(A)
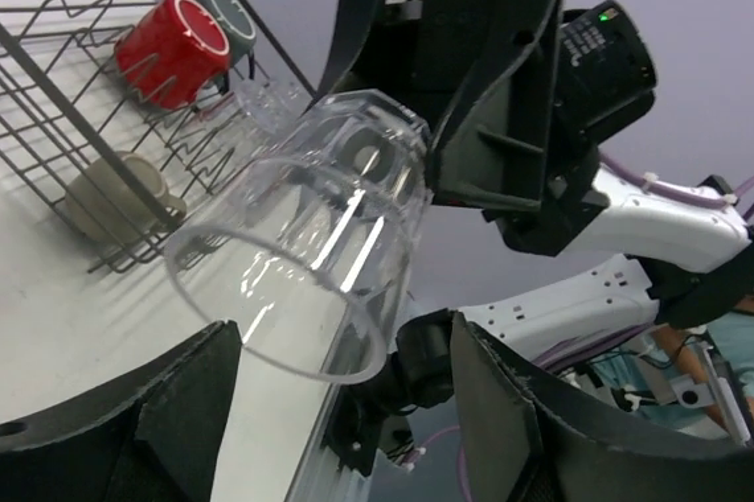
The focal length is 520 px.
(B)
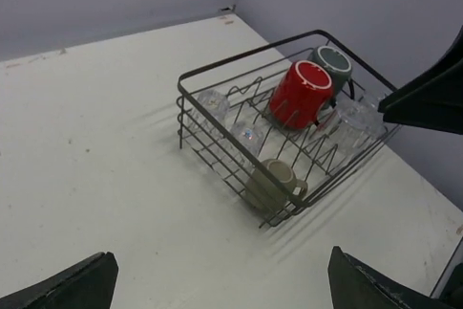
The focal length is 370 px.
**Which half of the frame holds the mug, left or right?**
right

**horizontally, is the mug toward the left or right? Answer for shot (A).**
left

